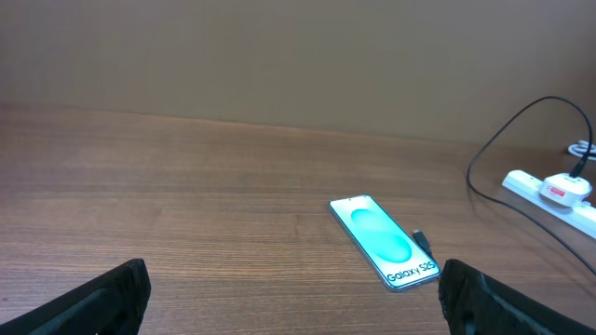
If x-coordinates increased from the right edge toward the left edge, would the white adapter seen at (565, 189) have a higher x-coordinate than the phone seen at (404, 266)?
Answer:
No.
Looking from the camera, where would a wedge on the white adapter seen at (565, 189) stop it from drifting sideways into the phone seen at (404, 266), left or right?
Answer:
Left.
